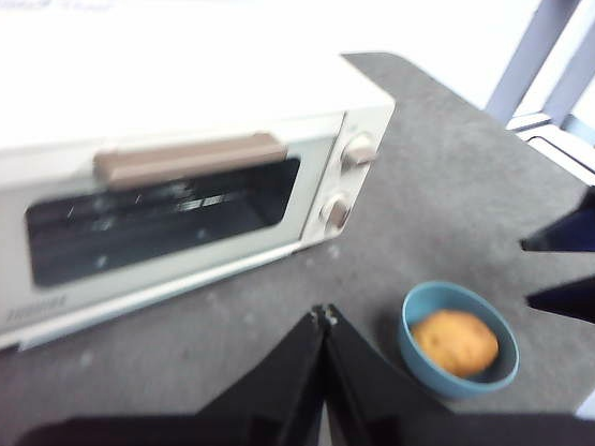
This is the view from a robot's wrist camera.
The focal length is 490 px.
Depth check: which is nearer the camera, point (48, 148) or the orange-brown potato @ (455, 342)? Point (48, 148).
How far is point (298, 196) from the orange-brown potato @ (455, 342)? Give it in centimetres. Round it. 21 centimetres.
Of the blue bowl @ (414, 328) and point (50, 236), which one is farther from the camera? The blue bowl @ (414, 328).
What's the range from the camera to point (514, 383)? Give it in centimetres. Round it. 52 centimetres.
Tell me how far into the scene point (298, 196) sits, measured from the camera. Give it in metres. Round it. 0.49 metres.
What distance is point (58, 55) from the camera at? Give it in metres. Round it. 0.37 metres.
